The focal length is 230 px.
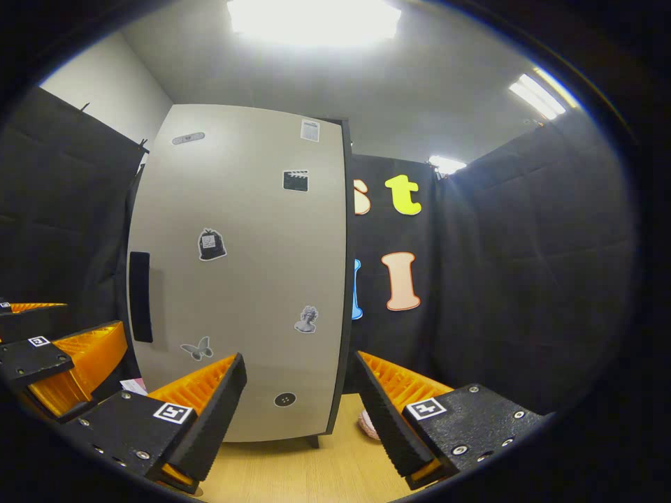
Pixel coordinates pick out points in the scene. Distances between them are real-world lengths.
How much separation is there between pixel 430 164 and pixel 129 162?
1.715 meters

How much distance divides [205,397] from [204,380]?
1.6 cm

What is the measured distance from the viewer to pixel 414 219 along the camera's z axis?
1.060m

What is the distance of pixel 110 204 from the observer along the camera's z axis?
1.929ft

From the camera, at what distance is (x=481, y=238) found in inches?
32.30

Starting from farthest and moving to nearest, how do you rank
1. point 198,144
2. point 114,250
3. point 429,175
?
1. point 429,175
2. point 114,250
3. point 198,144

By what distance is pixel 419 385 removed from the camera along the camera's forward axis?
9.0 centimetres

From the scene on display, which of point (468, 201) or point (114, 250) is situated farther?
point (468, 201)

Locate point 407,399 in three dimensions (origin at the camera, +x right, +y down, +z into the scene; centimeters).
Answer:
(3.9, 7.9, 8.2)

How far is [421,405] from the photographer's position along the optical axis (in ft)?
0.222

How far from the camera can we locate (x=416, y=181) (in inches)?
45.70

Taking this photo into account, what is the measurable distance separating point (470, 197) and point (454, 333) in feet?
2.298

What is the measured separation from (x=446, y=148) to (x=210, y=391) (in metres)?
1.908

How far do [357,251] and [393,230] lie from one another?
223mm

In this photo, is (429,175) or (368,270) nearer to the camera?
(368,270)

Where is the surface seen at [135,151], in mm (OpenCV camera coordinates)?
(-990, -616, 689)

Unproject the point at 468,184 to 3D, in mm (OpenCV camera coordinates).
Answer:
(687, -378, 935)

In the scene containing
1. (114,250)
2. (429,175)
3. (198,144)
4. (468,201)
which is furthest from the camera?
(429,175)

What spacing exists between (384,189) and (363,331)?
30.67 inches

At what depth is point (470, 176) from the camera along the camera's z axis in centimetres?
92.7

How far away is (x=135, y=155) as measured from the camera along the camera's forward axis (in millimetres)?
695

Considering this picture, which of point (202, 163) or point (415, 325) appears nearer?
point (202, 163)

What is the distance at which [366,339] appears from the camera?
817 millimetres
